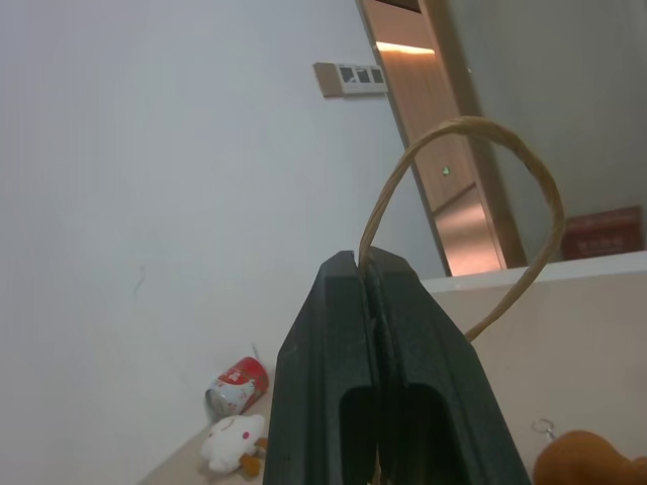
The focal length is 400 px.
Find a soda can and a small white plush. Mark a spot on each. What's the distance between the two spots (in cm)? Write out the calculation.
Soda can: at (237, 388), depth ≈ 60.5 cm
Small white plush: at (235, 440), depth ≈ 48.2 cm
Difference across the image ≈ 3.0 cm
Depth difference = 60.5 - 48.2 = 12.3 cm
Total distance = sqrt(difference across the image^2 + depth difference^2) = sqrt(3.0^2 + 12.3^2) = 12.7 cm
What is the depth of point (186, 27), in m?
0.798
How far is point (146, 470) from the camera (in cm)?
54.2
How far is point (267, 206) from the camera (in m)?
0.826
